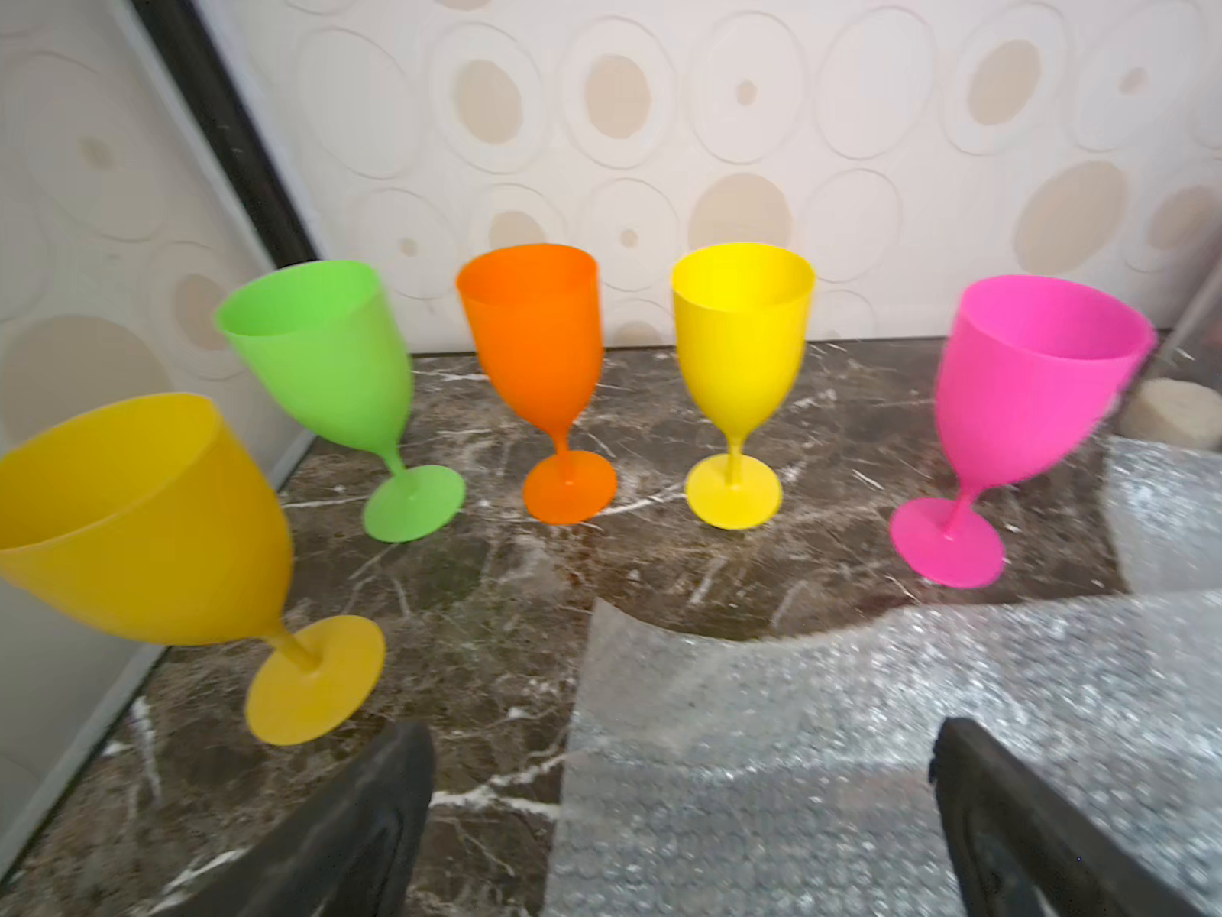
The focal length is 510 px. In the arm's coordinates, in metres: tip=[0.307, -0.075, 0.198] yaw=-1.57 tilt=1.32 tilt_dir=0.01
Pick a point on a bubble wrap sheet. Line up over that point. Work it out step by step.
Bubble wrap sheet: at (746, 794)
Going straight down, the gripper lands: below the picture
Offset right in the picture ~ 0.028 m
Offset up in the picture ~ 0.052 m
Picture right, in the arm's axes = (cos(yaw), sin(yaw)) = (cos(-1.57), sin(-1.57)) = (0.001, -1.000)
Picture up, in the arm's axes = (-sin(yaw), cos(yaw)) = (1.000, 0.001)
Move = offset right * picture right + offset up * picture up = 0.028 * (0.001, -1.000) + 0.052 * (1.000, 0.001) = (0.052, -0.028) m
New position = tip + move = (0.307, -0.075) + (0.052, -0.028) = (0.359, -0.103) m
Distance to move = sqrt(0.052**2 + (-0.028)**2) = 0.059 m
Lined up to begin with (within 0.02 m)? 0.059 >= 0.02, so no
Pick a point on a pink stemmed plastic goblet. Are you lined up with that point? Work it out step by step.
Pink stemmed plastic goblet: at (1011, 412)
Going straight down, the gripper lands: below the picture
Offset right in the picture ~ 0.159 m
Offset up in the picture ~ 0.163 m
Picture right, in the arm's axes = (cos(yaw), sin(yaw)) = (cos(-1.57), sin(-1.57)) = (0.001, -1.000)
Picture up, in the arm's axes = (-sin(yaw), cos(yaw)) = (1.000, 0.001)
Move = offset right * picture right + offset up * picture up = 0.159 * (0.001, -1.000) + 0.163 * (1.000, 0.001) = (0.163, -0.159) m
New position = tip + move = (0.307, -0.075) + (0.163, -0.159) = (0.470, -0.234) m
Distance to move = sqrt(0.163**2 + (-0.159)**2) = 0.228 m
Lined up (within 0.02 m)? 0.228 >= 0.02, so no
